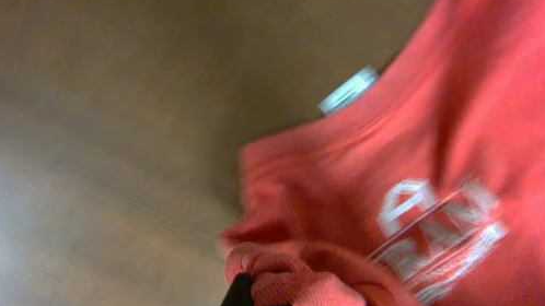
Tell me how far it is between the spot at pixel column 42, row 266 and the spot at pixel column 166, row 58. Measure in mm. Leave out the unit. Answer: 161
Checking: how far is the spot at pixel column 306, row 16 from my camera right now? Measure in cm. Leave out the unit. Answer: 23.1
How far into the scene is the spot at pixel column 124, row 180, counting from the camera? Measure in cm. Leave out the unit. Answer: 22.8
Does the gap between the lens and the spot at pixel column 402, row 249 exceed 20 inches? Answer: Nope.
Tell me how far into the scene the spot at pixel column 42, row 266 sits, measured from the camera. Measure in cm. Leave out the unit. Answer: 22.7
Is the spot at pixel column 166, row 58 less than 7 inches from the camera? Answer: Nope.
